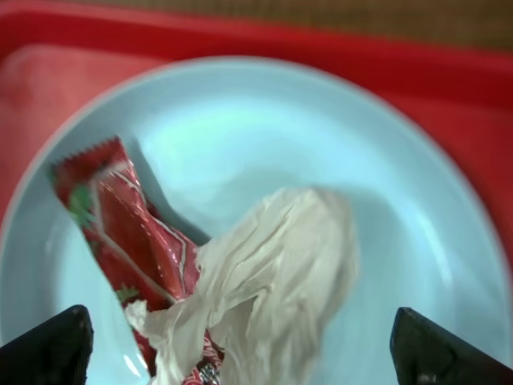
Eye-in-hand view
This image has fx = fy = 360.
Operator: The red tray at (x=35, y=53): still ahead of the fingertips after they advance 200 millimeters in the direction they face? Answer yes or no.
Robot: No
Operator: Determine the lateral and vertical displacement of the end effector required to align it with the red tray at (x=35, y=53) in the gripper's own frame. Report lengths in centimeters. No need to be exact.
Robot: 9 centimeters to the left, then 6 centimeters up
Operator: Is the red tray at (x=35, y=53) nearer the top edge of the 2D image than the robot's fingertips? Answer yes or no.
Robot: Yes
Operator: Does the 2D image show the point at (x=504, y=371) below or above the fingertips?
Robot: Below
